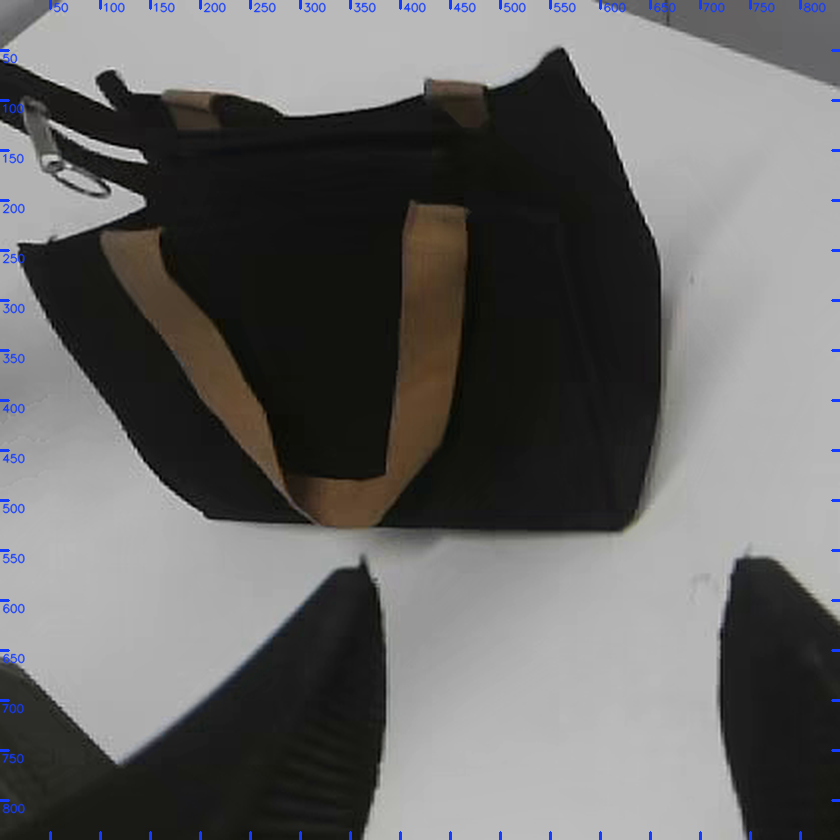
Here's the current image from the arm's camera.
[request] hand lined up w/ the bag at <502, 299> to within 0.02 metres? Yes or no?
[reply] No.
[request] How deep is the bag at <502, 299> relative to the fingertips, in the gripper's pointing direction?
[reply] 0.289 metres.
